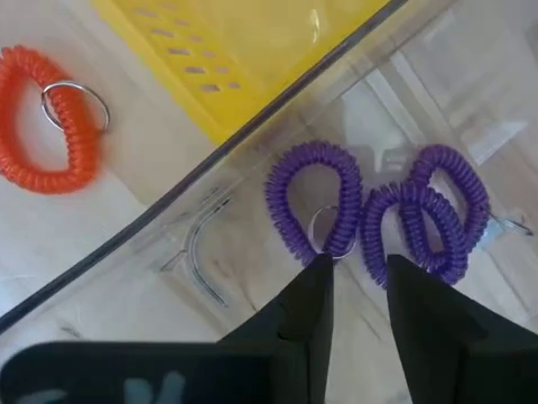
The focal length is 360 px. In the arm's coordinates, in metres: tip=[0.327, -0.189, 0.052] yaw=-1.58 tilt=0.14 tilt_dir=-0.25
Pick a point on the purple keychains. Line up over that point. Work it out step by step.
Purple keychains: pixel (407, 219)
Going straight down, the gripper lands at: (344, 219)
Offset right in the image ≈ 0.028 m
Offset up in the image ≈ -0.001 m
Image right, in the arm's axes = (cos(yaw), sin(yaw)) = (cos(-1.58), sin(-1.58)) = (-0.009, -1.000)
Image up, in the arm's axes = (-sin(yaw), cos(yaw)) = (1.000, -0.009)
Move = offset right × image right + offset up × image up = 0.028 × (-0.009, -1.000) + (-0.001) × (1.000, -0.009) = (-0.001, -0.028) m
New position = tip + move = (0.327, -0.189) + (-0.001, -0.028) = (0.326, -0.217) m
Length of the move = √((-0.001)² + (-0.028)²) = 0.028 m
Lined up before the move (within 0.02 m)? 0.028 ≥ 0.02, so no
